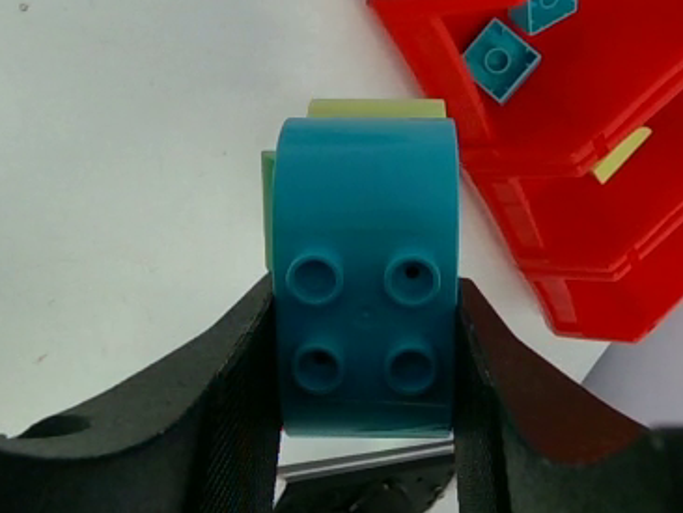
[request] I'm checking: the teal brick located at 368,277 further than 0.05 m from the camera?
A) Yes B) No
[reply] A) Yes
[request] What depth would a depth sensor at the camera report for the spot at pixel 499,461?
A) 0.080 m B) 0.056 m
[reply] A) 0.080 m
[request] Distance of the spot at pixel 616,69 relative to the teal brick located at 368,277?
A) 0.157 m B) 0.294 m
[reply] B) 0.294 m
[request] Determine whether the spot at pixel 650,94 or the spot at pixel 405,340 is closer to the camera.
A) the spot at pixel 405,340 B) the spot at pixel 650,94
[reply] A) the spot at pixel 405,340
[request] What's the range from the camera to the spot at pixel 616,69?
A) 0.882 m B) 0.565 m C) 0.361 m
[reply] C) 0.361 m
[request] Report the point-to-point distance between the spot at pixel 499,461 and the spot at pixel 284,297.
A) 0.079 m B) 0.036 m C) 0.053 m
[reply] C) 0.053 m
